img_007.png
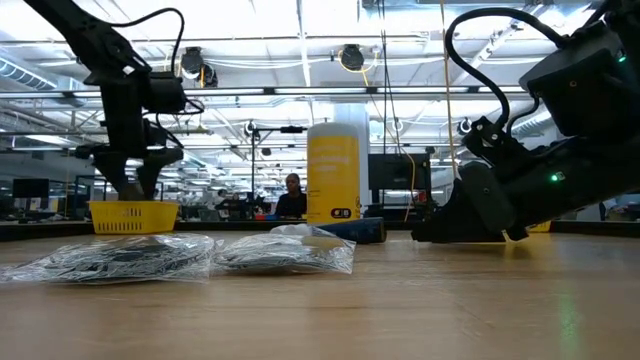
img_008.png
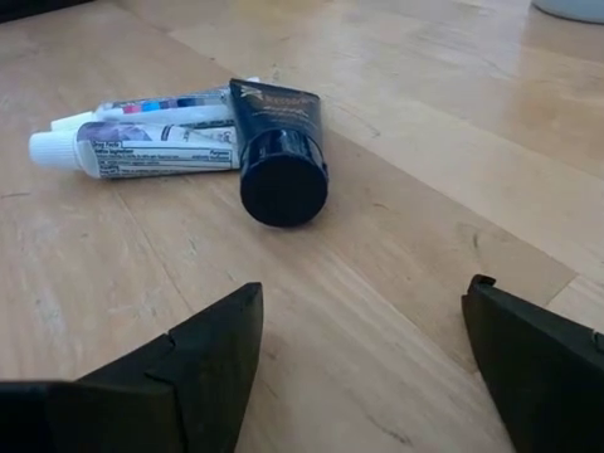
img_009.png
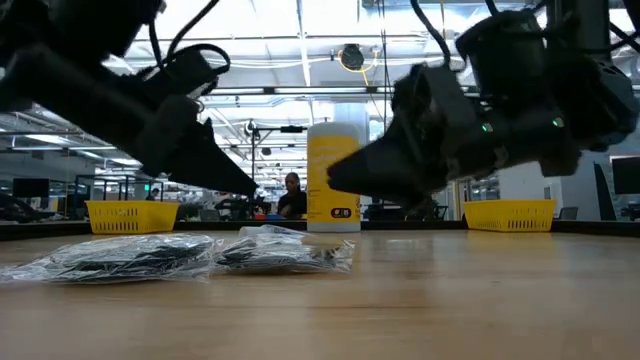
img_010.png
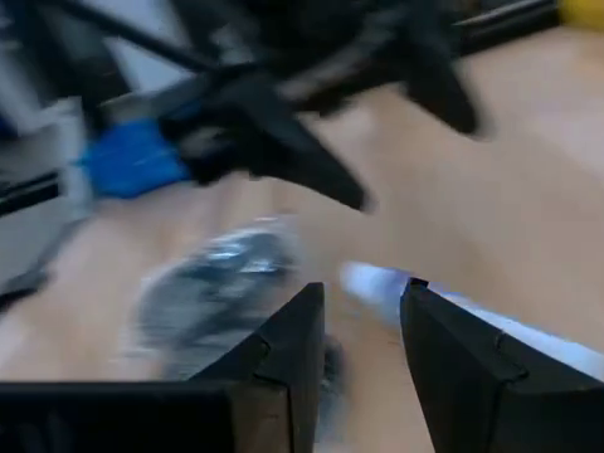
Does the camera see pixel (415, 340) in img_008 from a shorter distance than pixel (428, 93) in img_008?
yes

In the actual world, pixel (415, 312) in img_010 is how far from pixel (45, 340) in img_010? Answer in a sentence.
Pixel (415, 312) in img_010 and pixel (45, 340) in img_010 sit about 10.6 inches from each other.

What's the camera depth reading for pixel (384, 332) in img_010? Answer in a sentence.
Relative to the camera, pixel (384, 332) in img_010 sits at a depth of 7.1 inches.

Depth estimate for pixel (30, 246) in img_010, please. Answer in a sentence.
Relative to the camera, pixel (30, 246) in img_010 sits at a depth of 16.8 inches.

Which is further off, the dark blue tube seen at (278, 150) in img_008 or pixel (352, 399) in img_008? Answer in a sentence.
Between pixel (352, 399) in img_008 and the dark blue tube seen at (278, 150) in img_008, the one that lies farther from the camera is the dark blue tube seen at (278, 150) in img_008.

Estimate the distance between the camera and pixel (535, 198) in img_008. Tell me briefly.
The depth of pixel (535, 198) in img_008 is 5.3 inches.

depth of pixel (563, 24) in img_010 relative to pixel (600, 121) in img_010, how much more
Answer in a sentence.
From the viewpoint, pixel (563, 24) in img_010 is farther than pixel (600, 121) in img_010 by approximately 7.6 inches.

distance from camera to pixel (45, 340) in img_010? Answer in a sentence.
The distance between the lens and pixel (45, 340) in img_010 is 10.6 inches.

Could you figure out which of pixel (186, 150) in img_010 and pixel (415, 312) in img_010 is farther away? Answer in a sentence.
Seen from the camera, of pixel (186, 150) in img_010 and pixel (415, 312) in img_010 the further one is pixel (186, 150) in img_010.

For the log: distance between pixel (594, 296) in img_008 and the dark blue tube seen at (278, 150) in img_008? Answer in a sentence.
Taking depth into account, pixel (594, 296) in img_008 and the dark blue tube seen at (278, 150) in img_008 are 3.9 inches apart.

